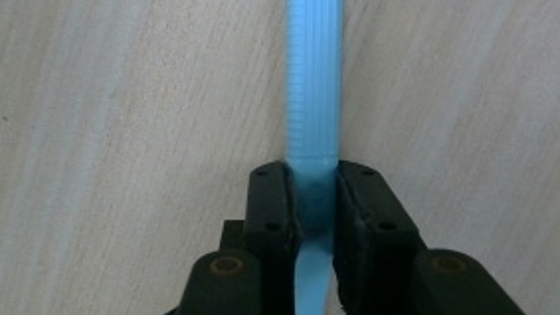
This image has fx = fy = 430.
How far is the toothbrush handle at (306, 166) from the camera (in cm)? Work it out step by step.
Real span ≈ 1.0 cm
Edges: (287, 166), (336, 166)
Apparent span = 336 - 287 = 49 px
Distance from the camera = focal length · real span / apparent span = 430 · 1.0 / 49 = 8.8 cm
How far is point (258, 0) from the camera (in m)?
0.101
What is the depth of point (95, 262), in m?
0.116
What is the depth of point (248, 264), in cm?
6.6
